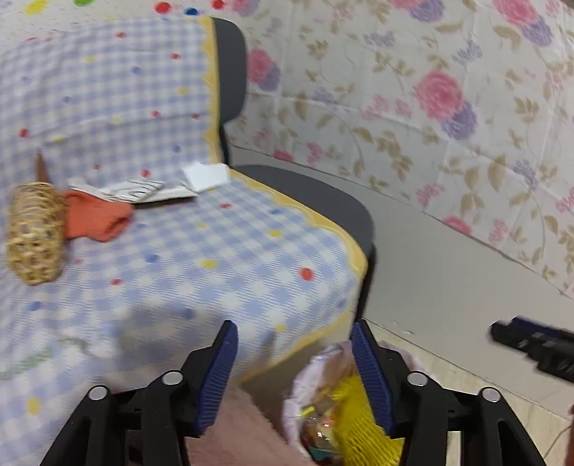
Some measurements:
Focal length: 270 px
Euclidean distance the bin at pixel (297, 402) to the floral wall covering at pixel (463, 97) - 638mm
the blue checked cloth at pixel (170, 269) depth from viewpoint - 239mm
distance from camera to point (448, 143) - 471mm
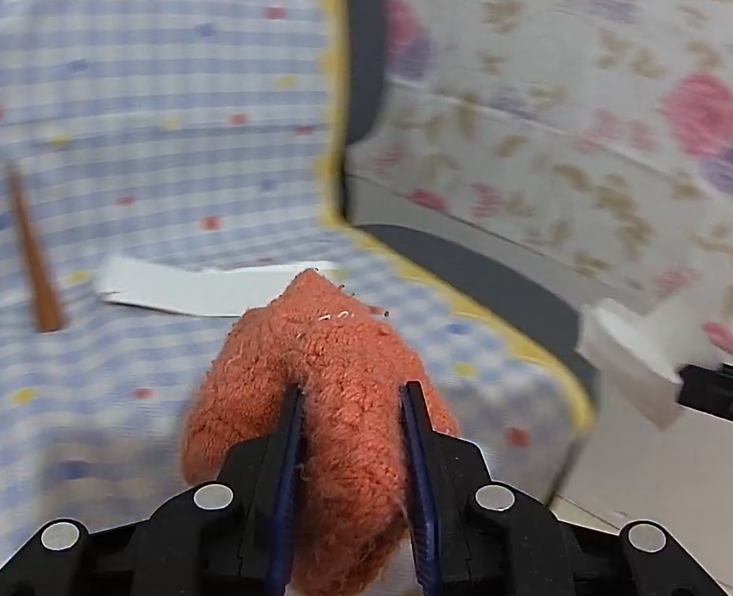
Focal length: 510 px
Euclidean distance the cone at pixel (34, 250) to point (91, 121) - 127mm
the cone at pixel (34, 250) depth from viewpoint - 346mm
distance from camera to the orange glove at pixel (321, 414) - 105mm
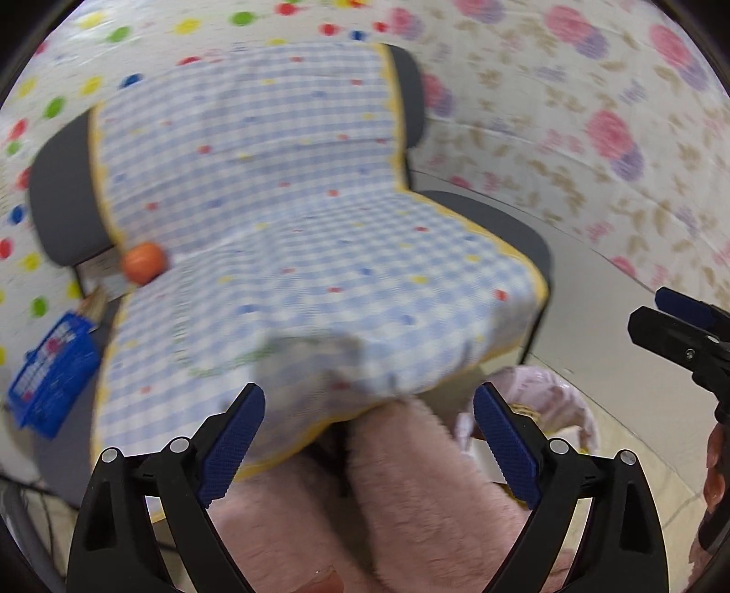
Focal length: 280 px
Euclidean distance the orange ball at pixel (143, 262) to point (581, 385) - 1102mm
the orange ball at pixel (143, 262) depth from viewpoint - 335mm
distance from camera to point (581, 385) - 657mm
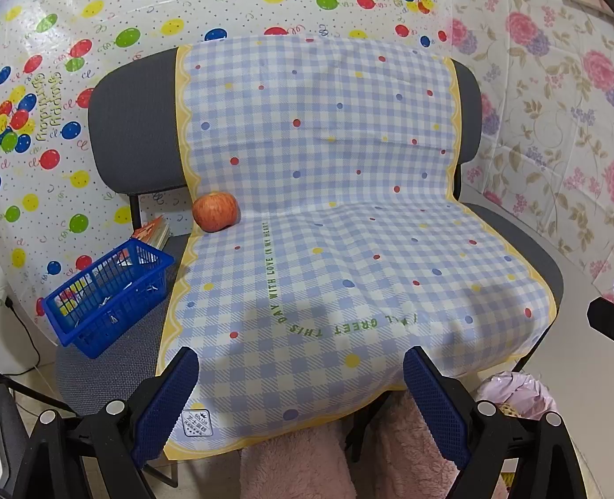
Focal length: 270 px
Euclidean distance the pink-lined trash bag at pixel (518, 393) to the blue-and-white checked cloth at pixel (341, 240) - 491mm
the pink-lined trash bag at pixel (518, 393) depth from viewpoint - 377mm
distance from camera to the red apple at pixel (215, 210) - 436mm
